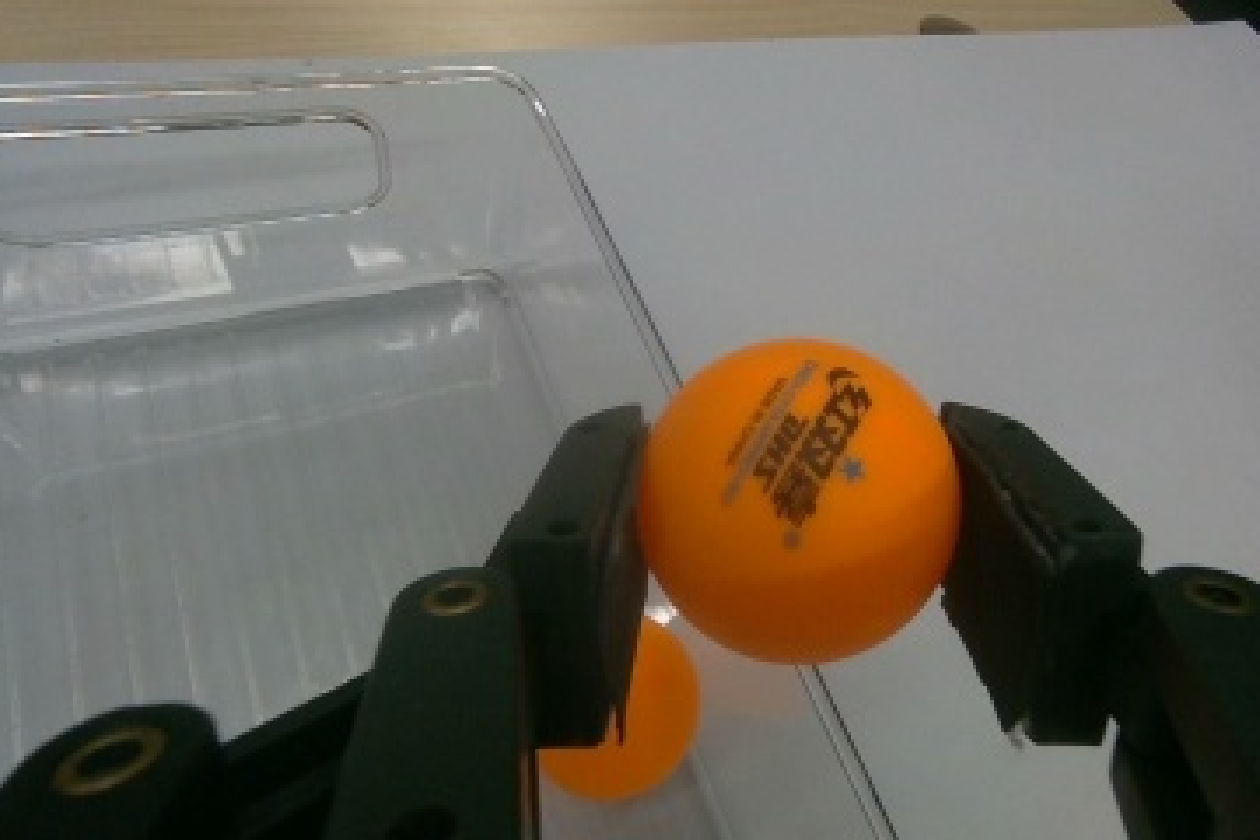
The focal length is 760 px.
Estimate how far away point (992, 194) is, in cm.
35.1
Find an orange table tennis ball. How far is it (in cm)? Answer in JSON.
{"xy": [796, 509], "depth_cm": 7.2}
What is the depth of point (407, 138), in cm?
19.4
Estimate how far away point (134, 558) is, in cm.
18.2
